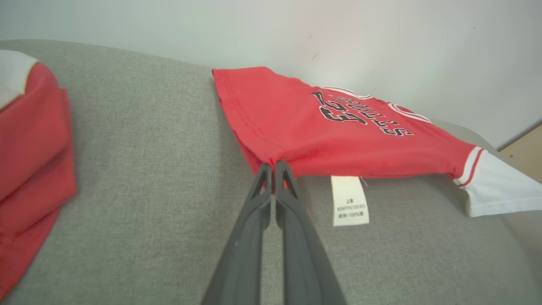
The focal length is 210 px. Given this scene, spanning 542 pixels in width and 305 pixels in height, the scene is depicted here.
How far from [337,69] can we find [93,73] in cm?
49.2

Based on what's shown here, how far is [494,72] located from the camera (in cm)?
62.1

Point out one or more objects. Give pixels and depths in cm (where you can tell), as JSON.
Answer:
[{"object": "garment", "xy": [305, 127]}, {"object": "pale wall", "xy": [338, 29], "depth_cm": 44.9}, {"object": "white care label", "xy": [349, 201], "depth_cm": 14.4}]

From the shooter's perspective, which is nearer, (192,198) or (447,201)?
(192,198)

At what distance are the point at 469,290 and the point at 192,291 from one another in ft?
0.816

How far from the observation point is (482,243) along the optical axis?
223 millimetres

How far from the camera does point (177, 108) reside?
0.685 ft

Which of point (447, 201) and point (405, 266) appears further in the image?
point (447, 201)

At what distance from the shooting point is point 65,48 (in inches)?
9.27

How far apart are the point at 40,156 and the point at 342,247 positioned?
0.209m

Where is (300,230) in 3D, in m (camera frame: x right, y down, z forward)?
(0.010, 0.027, 0.065)

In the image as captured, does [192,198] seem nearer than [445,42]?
Yes

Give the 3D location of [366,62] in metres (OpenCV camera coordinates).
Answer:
(0.254, -0.213, 0.524)

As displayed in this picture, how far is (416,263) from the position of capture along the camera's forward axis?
0.177 m

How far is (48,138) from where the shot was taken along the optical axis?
0.111 meters

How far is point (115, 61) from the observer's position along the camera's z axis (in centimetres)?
24.0

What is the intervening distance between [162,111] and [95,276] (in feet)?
0.462

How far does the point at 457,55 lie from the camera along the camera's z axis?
550 millimetres
